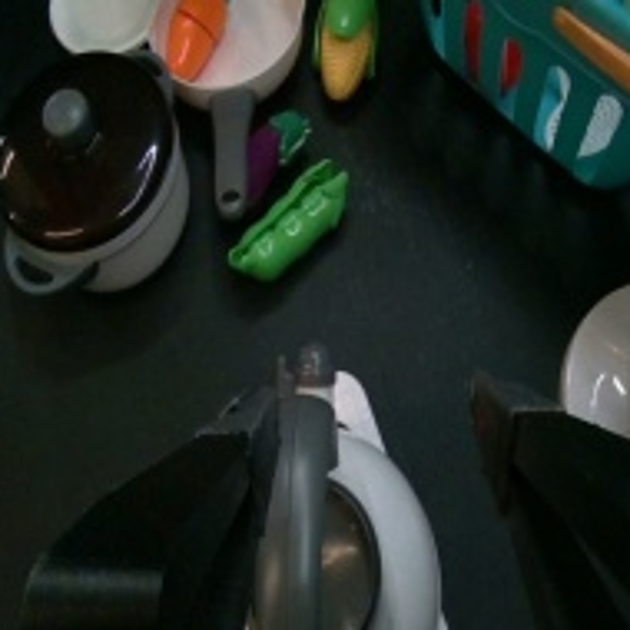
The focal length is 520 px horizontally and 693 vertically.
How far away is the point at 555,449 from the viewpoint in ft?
0.31

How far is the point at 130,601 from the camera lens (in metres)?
0.07

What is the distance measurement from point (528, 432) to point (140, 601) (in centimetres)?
7.8

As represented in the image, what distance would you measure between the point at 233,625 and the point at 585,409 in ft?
0.78

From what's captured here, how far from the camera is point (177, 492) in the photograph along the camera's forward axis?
92mm

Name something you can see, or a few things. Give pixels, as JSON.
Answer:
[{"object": "kettle", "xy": [349, 578]}]

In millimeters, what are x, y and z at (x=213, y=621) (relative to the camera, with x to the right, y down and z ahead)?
(-21, 47, 106)

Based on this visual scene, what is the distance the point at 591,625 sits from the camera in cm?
9.9

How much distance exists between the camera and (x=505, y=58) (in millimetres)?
317

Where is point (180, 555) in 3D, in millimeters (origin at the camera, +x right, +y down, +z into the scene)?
(-20, 27, 78)

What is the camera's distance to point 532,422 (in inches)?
4.17

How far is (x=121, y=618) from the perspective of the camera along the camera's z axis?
7.1 cm

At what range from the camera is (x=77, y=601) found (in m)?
0.07
